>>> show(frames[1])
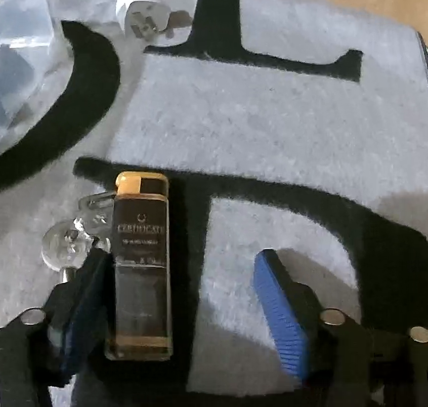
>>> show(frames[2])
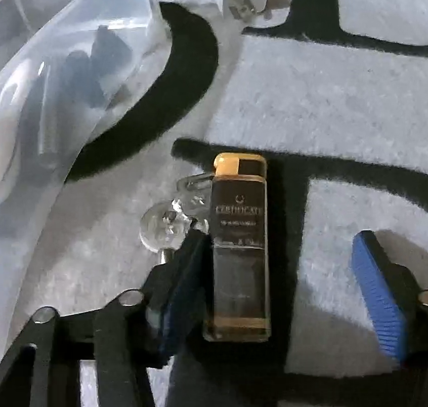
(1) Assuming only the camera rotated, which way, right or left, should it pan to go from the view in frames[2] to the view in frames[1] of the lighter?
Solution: right
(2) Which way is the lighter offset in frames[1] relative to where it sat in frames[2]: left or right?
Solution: left
